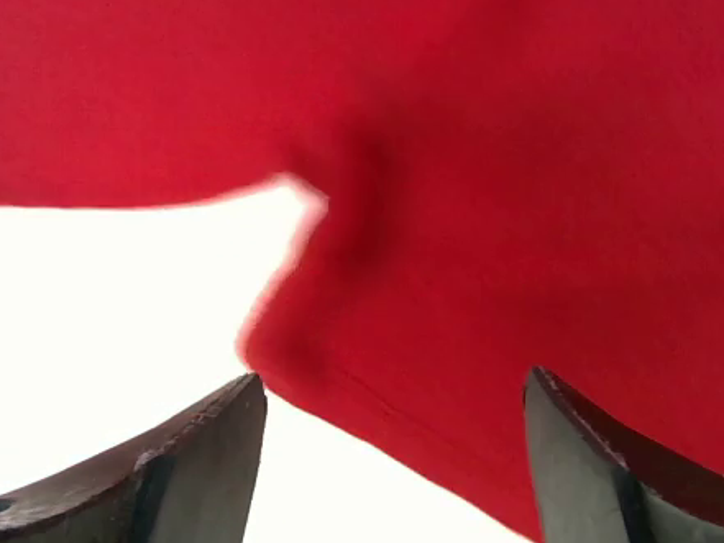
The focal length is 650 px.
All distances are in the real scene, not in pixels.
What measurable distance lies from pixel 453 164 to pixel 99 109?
14.1 cm

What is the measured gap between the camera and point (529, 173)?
201mm

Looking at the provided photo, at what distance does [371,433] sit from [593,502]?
17.3 centimetres

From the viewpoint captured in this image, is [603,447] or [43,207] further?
[43,207]

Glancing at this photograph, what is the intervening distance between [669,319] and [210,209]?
0.17 meters

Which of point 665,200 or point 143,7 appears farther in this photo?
point 143,7

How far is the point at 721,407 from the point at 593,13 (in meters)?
0.13

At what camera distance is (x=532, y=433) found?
0.452 feet

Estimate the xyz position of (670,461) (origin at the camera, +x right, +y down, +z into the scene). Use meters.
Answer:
(0.043, 0.027, 0.086)

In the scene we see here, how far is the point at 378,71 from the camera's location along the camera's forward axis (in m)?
0.21

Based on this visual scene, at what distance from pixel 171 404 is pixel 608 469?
9.78 inches

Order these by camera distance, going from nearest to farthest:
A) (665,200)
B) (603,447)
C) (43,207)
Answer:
(603,447) → (665,200) → (43,207)

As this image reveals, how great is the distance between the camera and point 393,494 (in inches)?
10.48

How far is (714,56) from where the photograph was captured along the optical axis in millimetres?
171

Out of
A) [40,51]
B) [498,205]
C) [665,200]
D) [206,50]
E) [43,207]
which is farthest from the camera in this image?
[43,207]

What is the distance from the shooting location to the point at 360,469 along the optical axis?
0.881ft

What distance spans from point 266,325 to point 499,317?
9.2 centimetres

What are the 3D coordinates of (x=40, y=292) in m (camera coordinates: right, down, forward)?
(-0.146, 0.010, 0.308)

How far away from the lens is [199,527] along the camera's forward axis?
0.345 feet

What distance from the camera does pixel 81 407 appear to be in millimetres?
325

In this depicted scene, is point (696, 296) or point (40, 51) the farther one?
point (40, 51)

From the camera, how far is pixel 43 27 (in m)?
0.26

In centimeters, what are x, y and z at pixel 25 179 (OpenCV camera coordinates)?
(-14.1, -3.8, 28.6)
